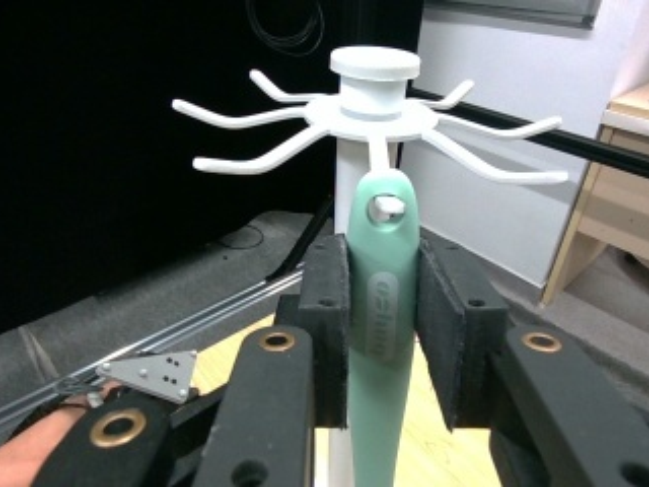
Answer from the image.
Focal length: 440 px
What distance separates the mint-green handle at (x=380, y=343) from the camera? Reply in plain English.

From where the picture was taken, the mint-green handle at (x=380, y=343) is about 0.12 m away.

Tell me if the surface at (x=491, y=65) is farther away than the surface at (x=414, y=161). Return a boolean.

false

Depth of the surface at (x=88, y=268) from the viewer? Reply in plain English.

Along the camera's viewing axis, the surface at (x=88, y=268) is 1.43 m out.

